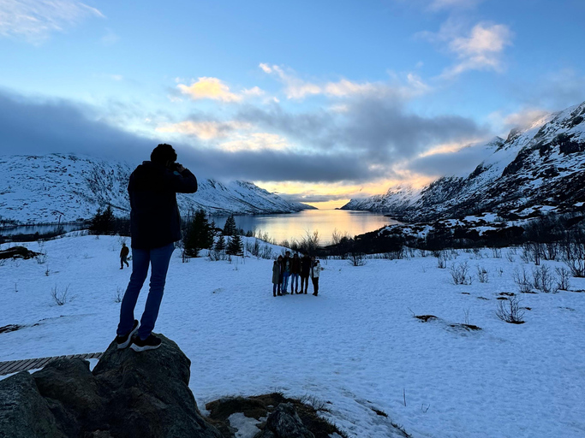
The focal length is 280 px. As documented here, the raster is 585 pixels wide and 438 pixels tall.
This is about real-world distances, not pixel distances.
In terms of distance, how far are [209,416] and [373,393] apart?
366cm

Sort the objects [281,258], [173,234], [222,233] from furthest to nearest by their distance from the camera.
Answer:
[222,233], [281,258], [173,234]

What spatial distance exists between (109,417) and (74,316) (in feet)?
38.4

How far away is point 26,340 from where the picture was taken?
9.05 m

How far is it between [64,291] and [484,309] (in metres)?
22.2

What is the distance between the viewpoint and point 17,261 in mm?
23250

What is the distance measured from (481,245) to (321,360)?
48535 millimetres

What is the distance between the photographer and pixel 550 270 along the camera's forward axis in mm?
19623

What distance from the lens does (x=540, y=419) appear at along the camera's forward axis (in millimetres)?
5329

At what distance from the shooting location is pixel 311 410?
14.8 feet

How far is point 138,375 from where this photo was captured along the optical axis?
3195mm

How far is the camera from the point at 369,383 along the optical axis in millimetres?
6467

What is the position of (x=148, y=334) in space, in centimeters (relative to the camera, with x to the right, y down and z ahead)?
(-175, 142, 354)

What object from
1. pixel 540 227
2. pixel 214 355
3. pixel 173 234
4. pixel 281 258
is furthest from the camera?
pixel 540 227

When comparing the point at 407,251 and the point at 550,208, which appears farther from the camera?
the point at 550,208

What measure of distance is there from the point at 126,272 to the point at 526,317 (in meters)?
24.2

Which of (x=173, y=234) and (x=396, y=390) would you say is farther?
(x=396, y=390)

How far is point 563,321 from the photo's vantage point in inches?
412

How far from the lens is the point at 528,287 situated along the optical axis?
1543 centimetres

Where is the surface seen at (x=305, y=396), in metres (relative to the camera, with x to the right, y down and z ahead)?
(0.24, 3.27, 5.22)

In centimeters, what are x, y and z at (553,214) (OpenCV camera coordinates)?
(5868, -96, 6205)

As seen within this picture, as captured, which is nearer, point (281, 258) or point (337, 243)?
point (281, 258)

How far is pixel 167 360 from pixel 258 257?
30608 mm
